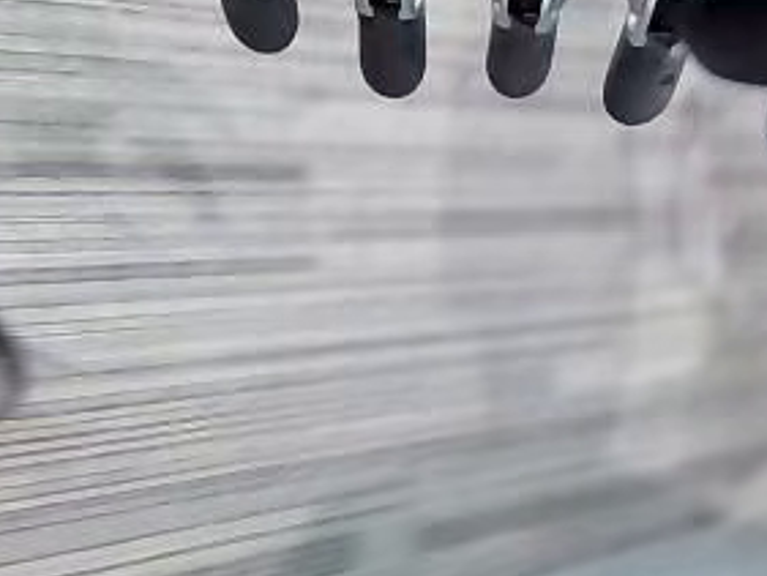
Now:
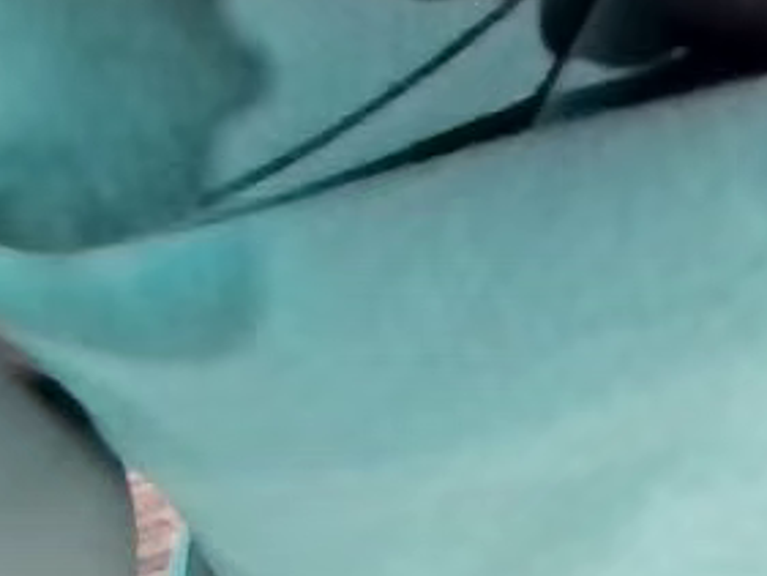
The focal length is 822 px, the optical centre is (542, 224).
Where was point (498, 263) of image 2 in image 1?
out of view
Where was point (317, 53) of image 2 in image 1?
out of view
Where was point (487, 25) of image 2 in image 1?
out of view
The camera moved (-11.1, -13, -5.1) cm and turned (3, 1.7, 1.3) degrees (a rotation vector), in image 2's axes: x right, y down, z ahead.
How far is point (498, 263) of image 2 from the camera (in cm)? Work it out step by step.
Same point in image 1: out of view, so can't triangulate
Depth ≈ 7.7 cm
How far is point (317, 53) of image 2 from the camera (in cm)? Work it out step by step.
Same point in image 1: out of view, so can't triangulate
Depth ≈ 7.0 cm
